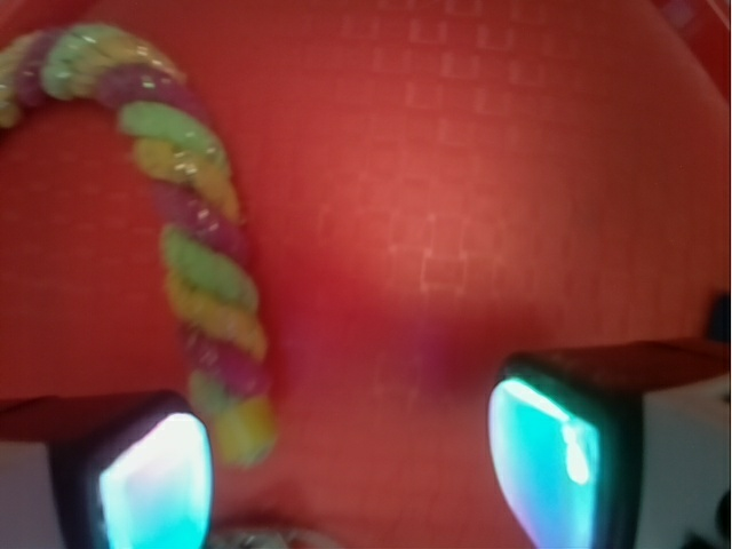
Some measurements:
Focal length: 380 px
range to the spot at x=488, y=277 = 89 millimeters
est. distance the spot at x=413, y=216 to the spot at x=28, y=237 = 101 millimeters
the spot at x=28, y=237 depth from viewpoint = 94 millimeters
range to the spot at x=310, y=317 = 91 millimeters
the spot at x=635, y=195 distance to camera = 87 millimeters
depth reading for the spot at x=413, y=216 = 90 millimeters
